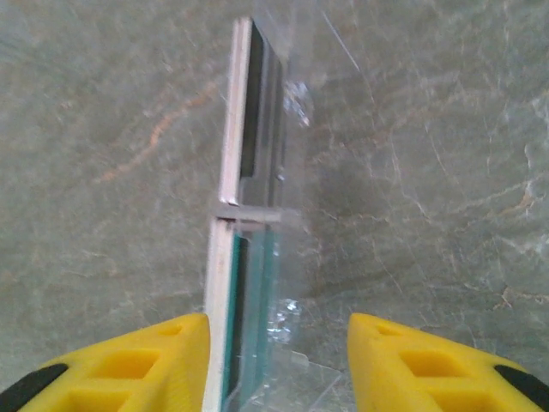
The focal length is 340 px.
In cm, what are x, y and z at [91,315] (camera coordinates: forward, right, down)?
(34.7, -19.5, 11.7)

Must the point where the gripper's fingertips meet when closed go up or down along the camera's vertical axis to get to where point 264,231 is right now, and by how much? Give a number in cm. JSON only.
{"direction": "up", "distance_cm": 2.1}

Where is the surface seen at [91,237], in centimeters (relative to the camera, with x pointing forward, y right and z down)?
(35.8, -20.0, 3.7)

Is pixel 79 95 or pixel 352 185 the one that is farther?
pixel 79 95

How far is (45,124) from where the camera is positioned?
426 mm

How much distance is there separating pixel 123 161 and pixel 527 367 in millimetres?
357

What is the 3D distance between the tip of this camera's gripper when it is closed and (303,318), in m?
0.15

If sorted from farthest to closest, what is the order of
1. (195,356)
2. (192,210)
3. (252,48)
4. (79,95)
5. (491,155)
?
(79,95) → (192,210) → (491,155) → (252,48) → (195,356)

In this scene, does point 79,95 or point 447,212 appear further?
point 79,95

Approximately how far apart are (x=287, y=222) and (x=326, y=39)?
135 mm

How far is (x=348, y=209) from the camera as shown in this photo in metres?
0.22

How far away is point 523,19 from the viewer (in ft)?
0.60

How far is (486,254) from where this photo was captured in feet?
0.60

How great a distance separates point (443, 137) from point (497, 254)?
0.07m

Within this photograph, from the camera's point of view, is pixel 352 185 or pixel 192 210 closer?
pixel 352 185

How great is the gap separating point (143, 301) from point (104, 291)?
0.06 meters

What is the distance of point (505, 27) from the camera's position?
187 millimetres

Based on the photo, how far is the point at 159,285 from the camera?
30.2 cm

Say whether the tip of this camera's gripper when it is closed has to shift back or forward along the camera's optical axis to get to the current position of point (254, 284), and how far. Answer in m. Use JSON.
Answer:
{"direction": "forward", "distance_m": 0.068}

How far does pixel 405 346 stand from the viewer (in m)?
0.07

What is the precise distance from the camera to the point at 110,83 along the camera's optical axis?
36.4 cm

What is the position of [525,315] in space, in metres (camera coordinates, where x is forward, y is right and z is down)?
(0.172, 0.128, 0.058)

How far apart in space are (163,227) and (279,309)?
135 millimetres

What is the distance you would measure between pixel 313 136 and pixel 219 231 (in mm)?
121

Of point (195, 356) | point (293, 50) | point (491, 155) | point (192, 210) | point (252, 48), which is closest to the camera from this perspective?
point (195, 356)

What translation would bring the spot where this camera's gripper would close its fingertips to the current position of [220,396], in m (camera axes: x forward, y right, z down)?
(0.050, -0.025, 0.048)

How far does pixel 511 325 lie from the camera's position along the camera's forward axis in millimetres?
174
